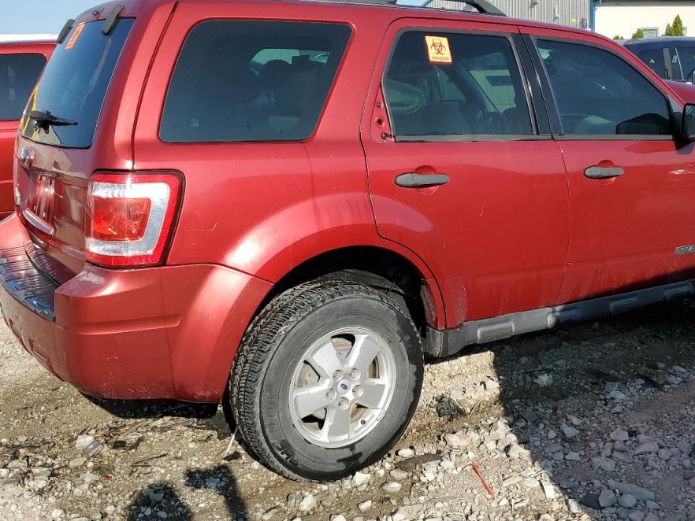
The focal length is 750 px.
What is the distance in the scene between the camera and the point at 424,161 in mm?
3104

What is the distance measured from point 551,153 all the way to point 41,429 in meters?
2.75

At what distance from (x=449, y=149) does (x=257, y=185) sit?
0.92 meters

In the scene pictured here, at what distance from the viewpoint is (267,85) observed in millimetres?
2889

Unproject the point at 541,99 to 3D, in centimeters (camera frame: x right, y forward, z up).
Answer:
(94, 354, 78)

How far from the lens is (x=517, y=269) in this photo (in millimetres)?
3470

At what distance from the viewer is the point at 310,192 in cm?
284

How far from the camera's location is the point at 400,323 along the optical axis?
314cm

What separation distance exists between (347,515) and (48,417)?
5.57ft

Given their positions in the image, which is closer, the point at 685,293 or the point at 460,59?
the point at 460,59

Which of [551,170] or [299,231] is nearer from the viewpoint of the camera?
[299,231]

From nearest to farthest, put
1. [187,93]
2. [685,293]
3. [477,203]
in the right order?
[187,93] < [477,203] < [685,293]

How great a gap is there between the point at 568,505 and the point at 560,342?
1.71 metres

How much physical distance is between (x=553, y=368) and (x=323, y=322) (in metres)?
1.81

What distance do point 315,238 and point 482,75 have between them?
1.24 m

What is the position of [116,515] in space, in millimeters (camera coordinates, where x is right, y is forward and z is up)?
(-889, 2963, -979)

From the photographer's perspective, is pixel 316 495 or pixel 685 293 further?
pixel 685 293

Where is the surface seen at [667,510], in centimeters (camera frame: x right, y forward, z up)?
(123, 288, -96)

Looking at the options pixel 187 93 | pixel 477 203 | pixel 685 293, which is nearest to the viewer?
pixel 187 93

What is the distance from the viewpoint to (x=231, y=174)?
2.70 metres

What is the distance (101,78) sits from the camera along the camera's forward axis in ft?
9.23

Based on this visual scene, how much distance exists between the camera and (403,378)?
3.19 metres

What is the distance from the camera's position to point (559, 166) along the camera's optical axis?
3470mm
